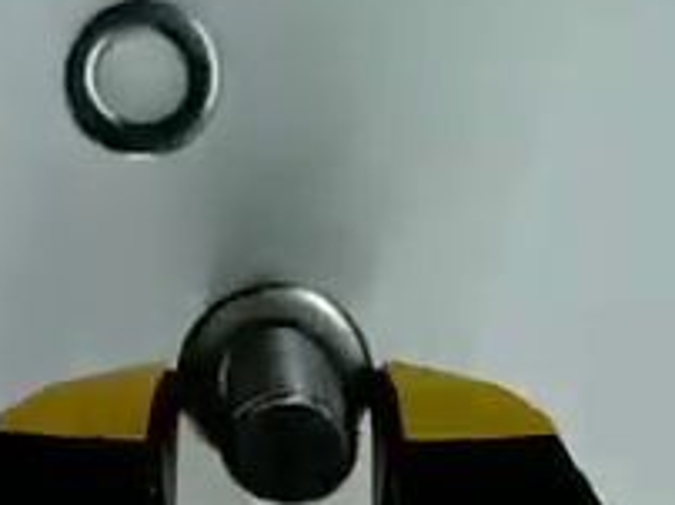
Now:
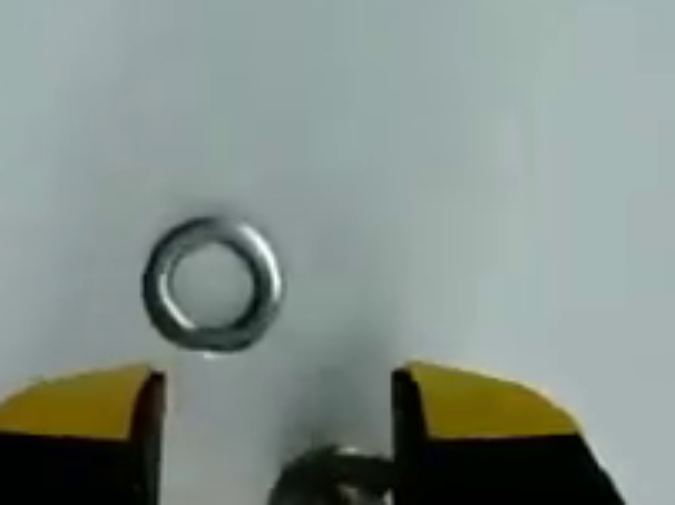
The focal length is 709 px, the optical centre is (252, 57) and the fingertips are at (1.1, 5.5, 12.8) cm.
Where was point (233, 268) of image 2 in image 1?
[167, 59]
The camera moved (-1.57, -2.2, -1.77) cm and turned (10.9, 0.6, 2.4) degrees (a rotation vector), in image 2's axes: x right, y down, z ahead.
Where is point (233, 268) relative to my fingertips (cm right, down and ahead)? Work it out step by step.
In image 1: (167, 59)
Lens distortion: small
Corrected for the turn = (167, 59) rotated by (-10.9, -0.6, -2.4) degrees = (161, 199)
Parallax in x = 161 − 233 = -72 px
Pixels from centre = 161 − 252 = -91 px
Depth = (focal length × move right − pixels from centre × move ahead) ÷ parallax = (709 × (-1.57) − (-91) × (-1.77)) ÷ (-72) = (-1113.13 − 161.07) ÷ (-72) = -1274.2 ÷ (-72) = 17.7 cm
Right of the camera ≈ -0.5 cm
Down from the camera ≈ 5.4 cm
From the fingertips = (right, down, depth) − fingertips = (-0.5, 5.4, 17.7) − (1.1, 5.5, 12.8) = (-1.6, -0.1, 4.9) cm
Would closing now pinch that exact spot? no
